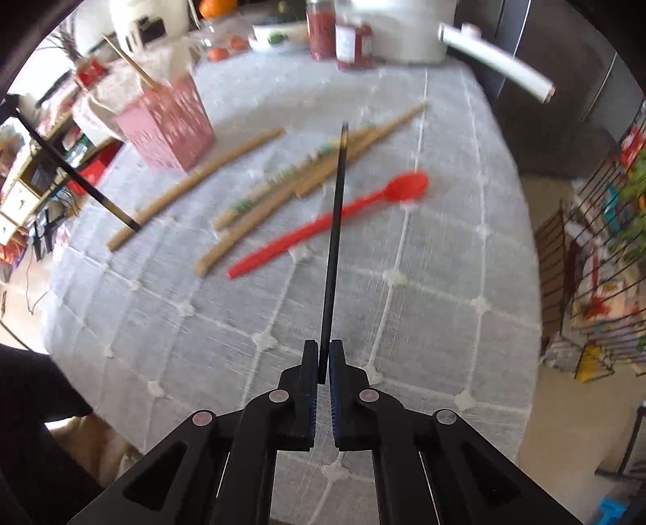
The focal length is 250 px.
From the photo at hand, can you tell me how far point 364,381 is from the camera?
8.7 centimetres

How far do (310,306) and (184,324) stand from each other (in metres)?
0.10

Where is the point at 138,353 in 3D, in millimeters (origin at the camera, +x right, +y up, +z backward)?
(-162, -60, -166)

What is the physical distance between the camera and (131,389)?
15.5 cm

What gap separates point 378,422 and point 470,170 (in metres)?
0.26

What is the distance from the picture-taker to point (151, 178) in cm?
23.9

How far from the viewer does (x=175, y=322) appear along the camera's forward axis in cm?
17.5

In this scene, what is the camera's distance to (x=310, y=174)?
0.698ft

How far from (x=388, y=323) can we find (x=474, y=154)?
22.8 cm

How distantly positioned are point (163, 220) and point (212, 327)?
13.6 cm

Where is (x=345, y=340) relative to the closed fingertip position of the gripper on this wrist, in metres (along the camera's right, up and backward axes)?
(0.012, -0.001, -0.034)

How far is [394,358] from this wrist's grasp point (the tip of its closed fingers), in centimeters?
5.5

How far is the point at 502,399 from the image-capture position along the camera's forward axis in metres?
0.14

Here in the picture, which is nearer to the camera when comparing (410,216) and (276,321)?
(276,321)

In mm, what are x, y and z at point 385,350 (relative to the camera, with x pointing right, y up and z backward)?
(41, -44, -159)

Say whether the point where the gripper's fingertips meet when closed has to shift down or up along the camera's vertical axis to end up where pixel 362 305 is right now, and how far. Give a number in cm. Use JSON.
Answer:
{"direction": "up", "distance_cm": 2.2}

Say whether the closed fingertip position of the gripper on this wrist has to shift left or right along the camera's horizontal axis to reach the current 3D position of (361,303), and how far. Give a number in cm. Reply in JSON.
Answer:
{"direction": "right", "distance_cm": 2.4}

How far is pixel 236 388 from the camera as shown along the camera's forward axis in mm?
156

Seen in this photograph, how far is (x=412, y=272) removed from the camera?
17.9 cm

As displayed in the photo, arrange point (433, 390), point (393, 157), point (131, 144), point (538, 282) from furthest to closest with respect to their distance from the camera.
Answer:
point (131, 144)
point (393, 157)
point (538, 282)
point (433, 390)

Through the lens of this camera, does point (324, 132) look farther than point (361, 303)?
Yes

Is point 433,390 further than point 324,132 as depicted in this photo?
No

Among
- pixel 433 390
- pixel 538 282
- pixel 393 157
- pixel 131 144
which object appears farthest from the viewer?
pixel 131 144

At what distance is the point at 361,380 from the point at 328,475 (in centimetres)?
10.6

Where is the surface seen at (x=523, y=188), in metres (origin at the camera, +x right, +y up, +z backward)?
(0.232, 0.112, -0.207)

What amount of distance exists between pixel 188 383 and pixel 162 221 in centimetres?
16.5

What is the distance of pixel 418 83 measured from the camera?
27.8cm
